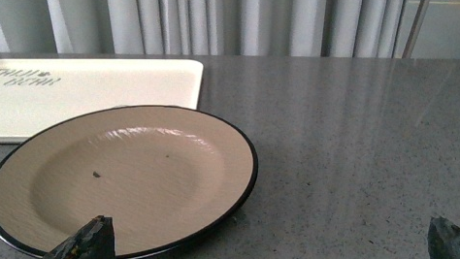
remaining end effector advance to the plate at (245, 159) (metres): 0.21
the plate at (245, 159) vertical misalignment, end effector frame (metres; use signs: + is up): -0.12
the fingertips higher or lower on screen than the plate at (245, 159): lower
